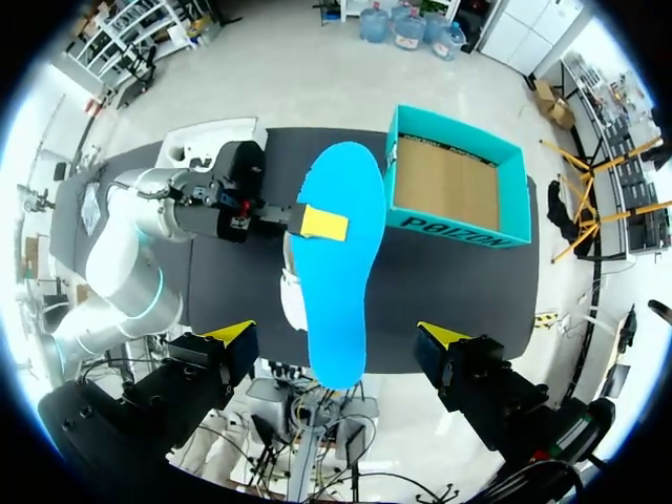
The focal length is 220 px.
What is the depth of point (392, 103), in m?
1.432
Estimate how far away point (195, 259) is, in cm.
59.6
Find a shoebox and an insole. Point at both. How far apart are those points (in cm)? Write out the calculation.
Shoebox: at (456, 179), depth ≈ 58.4 cm
Insole: at (343, 181), depth ≈ 21.0 cm
Gap in the image plane ≈ 37.9 cm
Depth gap = 58.4 - 21.0 = 37.4 cm
Straight-line distance = √(gap in the image plane² + depth gap²) = √(37.9² + 37.4²) = 53.2 cm
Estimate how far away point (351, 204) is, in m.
0.207
